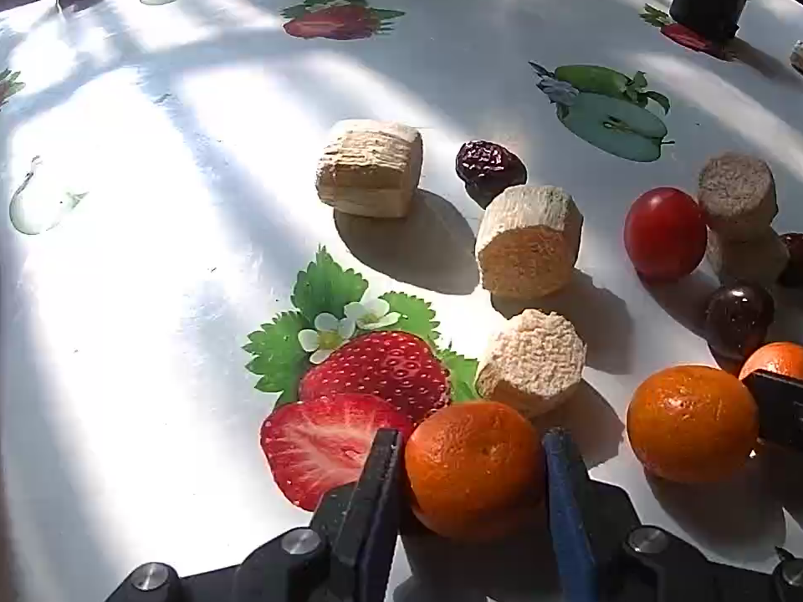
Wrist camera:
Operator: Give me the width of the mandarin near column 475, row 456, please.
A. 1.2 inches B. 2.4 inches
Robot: A. 1.2 inches
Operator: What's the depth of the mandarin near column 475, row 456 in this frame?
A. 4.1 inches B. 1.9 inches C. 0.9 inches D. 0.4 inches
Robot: A. 4.1 inches
